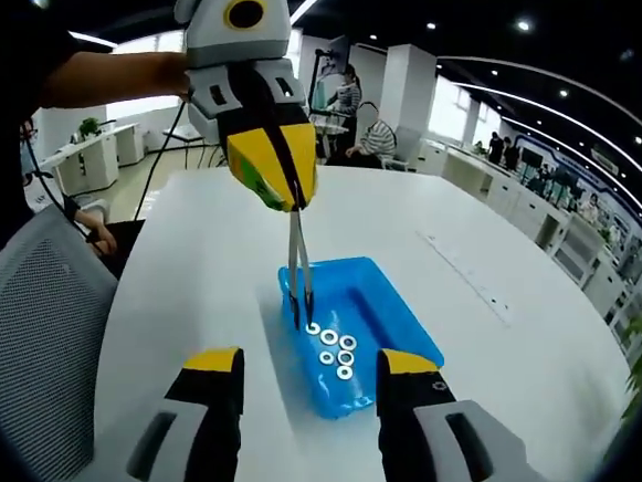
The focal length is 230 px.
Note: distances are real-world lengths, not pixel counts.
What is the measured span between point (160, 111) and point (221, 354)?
4631 mm

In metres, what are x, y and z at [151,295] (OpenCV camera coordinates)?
(-0.222, 0.071, 0.243)

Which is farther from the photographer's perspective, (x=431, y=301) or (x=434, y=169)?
(x=434, y=169)

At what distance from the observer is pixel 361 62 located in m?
3.421

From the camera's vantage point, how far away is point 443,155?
2.633 m

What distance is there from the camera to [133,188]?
2.121 metres

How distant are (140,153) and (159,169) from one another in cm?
101.4

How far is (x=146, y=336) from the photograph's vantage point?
0.636 ft

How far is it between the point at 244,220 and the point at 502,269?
58.5 centimetres

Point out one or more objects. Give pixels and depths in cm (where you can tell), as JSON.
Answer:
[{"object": "container", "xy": [383, 303], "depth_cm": 26.3}, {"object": "washers", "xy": [326, 357], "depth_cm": 22.2}, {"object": "tweezers", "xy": [294, 264]}]

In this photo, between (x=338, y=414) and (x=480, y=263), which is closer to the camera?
(x=338, y=414)

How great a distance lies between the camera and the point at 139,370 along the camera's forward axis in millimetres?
158

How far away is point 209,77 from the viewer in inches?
4.61

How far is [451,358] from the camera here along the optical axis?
23.3 centimetres

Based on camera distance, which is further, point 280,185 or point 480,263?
point 480,263

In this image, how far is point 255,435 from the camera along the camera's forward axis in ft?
0.470

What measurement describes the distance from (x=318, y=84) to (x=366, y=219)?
1.641 m

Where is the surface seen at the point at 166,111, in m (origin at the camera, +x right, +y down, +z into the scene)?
(-2.702, -2.332, 2.985)
